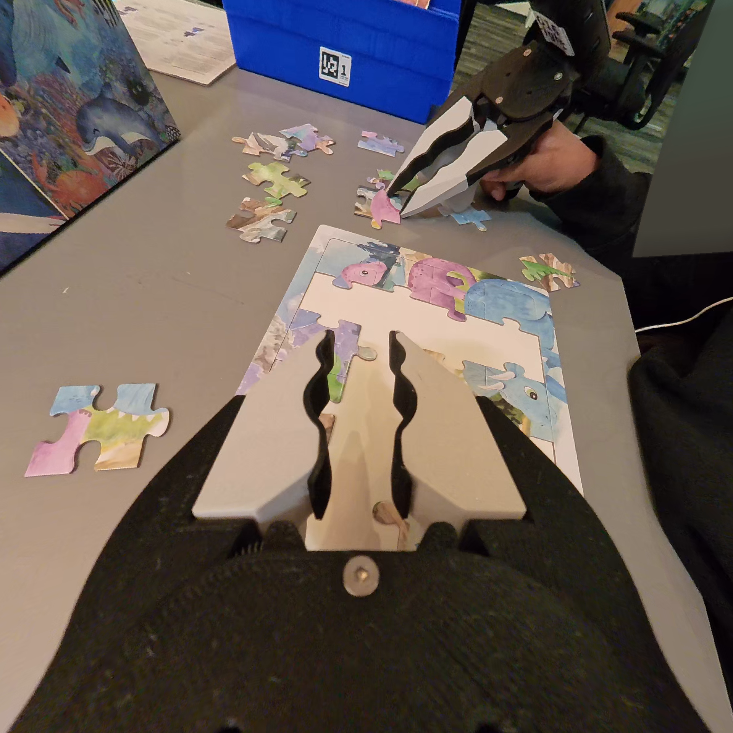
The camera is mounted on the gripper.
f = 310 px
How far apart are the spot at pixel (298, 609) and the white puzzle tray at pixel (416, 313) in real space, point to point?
8 inches
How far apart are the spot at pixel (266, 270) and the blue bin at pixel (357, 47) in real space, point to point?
14 inches
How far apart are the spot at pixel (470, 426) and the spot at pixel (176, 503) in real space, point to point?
3 inches
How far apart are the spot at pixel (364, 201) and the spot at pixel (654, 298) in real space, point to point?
12 inches
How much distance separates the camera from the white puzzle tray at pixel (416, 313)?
9 inches
